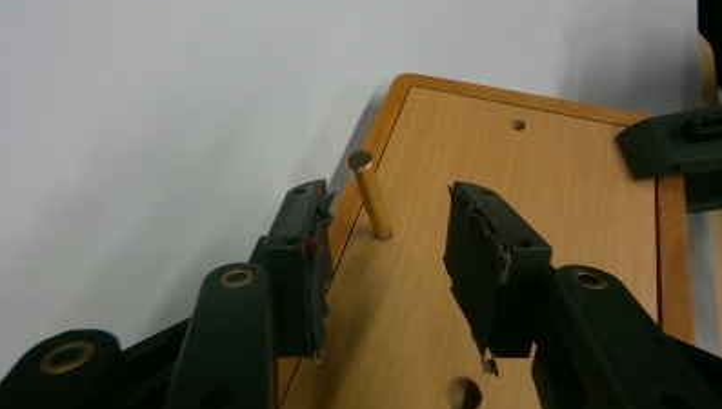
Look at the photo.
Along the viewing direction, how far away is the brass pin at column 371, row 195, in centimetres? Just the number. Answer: 13.0
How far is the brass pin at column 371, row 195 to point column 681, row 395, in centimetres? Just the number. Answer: 9.4
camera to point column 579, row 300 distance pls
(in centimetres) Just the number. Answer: 6.2
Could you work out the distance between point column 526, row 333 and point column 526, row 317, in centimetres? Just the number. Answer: 0.4
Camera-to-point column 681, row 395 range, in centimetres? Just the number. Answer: 4.6
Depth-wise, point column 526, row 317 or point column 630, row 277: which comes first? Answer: point column 526, row 317
